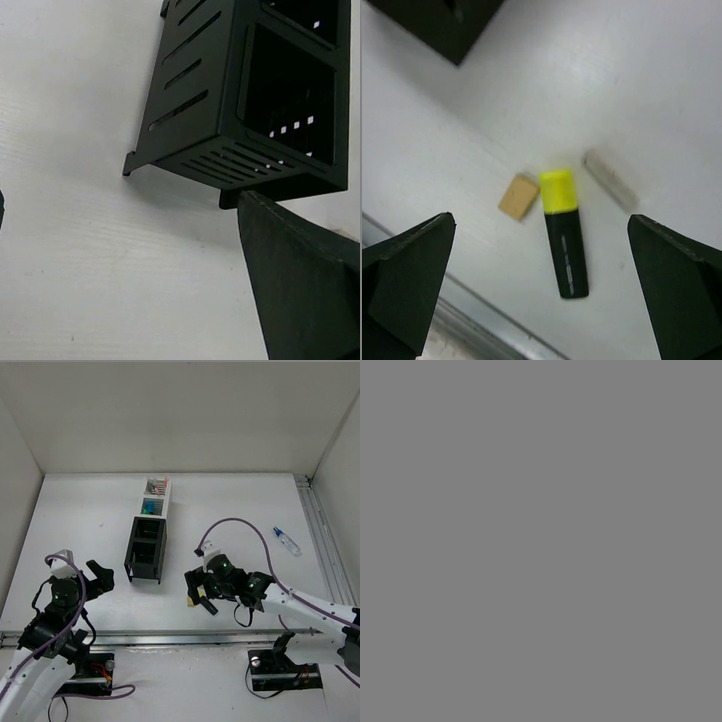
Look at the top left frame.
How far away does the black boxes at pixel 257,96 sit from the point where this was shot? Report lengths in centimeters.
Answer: 33.0
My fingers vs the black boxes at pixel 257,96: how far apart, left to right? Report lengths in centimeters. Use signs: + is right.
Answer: 11.1
